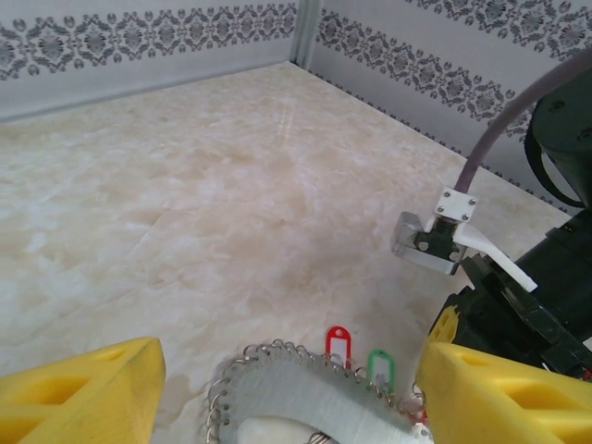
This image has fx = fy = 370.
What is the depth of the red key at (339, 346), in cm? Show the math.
True span ≈ 2.3 cm
Opposite edges: (326, 346), (351, 346)
Apparent span = 351 − 326 = 25 px
Depth = focal length × true span / apparent span = 370 × 2.3 / 25 = 34.0 cm
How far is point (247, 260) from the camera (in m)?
0.38
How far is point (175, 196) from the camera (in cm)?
42.5
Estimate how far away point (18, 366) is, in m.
0.26
